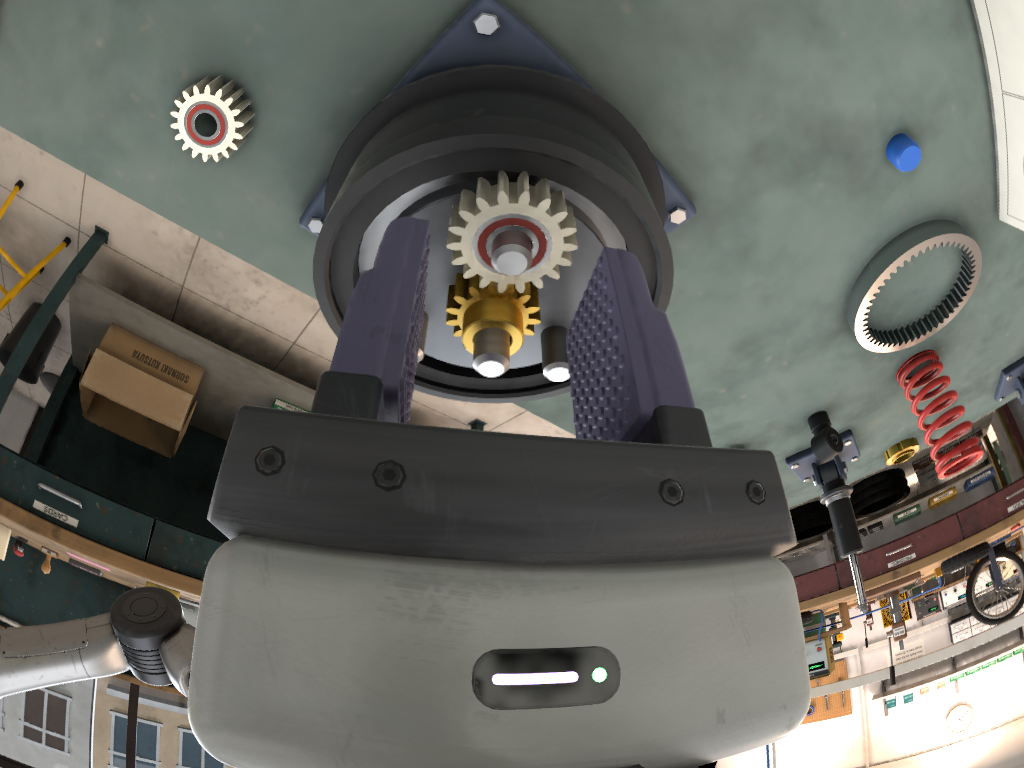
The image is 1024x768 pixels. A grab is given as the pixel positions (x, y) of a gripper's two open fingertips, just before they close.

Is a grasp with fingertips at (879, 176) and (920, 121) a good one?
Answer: Yes

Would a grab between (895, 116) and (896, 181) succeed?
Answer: Yes

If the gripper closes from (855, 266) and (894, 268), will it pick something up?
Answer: Yes

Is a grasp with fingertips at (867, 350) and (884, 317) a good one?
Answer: Yes

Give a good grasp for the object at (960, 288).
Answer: [[949, 257], [980, 229]]

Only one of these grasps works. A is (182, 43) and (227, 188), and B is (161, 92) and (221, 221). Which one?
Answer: A

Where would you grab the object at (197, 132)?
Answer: [[178, 70], [253, 161]]

